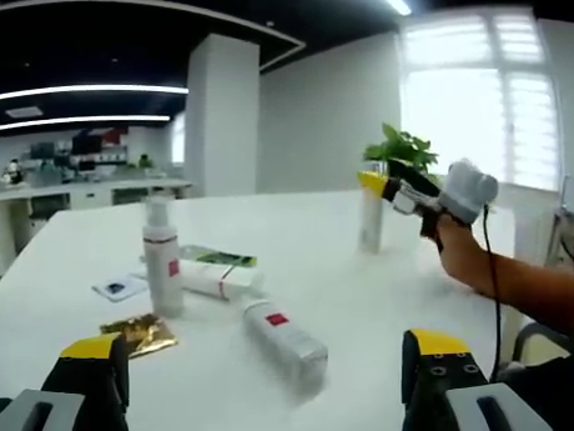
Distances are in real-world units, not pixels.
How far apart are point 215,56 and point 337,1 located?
1.546 m

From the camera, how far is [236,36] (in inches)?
107.34

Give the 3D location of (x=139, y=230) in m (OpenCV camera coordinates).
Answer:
(-0.355, 0.037, 0.566)

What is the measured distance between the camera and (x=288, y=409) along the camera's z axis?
0.141 metres

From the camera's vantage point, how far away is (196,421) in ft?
0.396

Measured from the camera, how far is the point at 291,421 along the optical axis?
5.13 inches

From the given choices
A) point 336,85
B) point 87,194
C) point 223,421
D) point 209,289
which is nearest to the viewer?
point 223,421

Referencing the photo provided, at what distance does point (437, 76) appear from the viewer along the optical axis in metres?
2.000

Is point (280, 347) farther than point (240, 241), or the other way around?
point (240, 241)

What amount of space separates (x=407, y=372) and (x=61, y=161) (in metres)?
5.722

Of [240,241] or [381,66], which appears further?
[381,66]

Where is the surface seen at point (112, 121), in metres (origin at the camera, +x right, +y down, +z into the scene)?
(-3.620, -2.005, 4.431)

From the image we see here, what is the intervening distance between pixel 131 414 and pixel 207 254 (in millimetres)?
326

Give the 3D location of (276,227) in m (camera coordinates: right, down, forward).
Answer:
(-0.026, 0.031, 0.656)

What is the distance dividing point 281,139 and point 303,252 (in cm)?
351.9

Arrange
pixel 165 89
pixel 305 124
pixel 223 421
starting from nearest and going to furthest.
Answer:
pixel 223 421
pixel 305 124
pixel 165 89

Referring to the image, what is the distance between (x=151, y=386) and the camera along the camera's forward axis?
0.142 metres

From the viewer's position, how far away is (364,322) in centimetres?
25.1

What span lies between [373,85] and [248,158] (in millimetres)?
1698

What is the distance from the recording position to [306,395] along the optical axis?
154 millimetres

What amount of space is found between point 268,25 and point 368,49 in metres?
1.180

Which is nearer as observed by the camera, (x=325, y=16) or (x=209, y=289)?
(x=209, y=289)

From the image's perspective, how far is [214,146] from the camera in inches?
110.93
